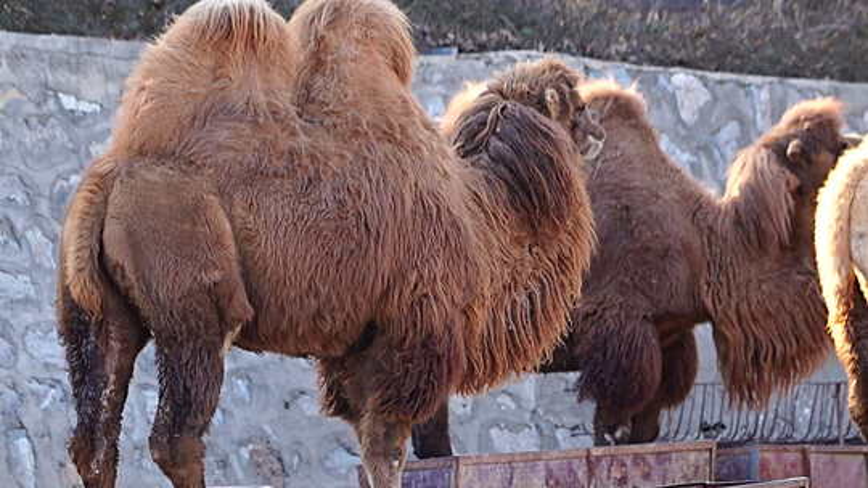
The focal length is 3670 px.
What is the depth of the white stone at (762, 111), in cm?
2364.6
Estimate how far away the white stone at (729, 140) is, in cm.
2329.5
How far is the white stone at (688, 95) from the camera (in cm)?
2294.3
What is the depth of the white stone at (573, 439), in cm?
2072.9
